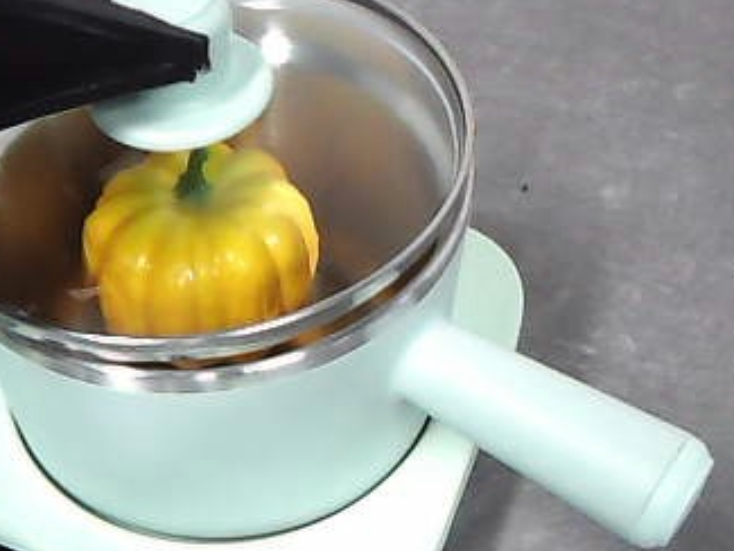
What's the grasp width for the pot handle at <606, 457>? 29 millimetres
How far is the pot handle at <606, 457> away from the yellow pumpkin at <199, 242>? 144 millimetres
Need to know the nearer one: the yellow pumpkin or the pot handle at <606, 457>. the pot handle
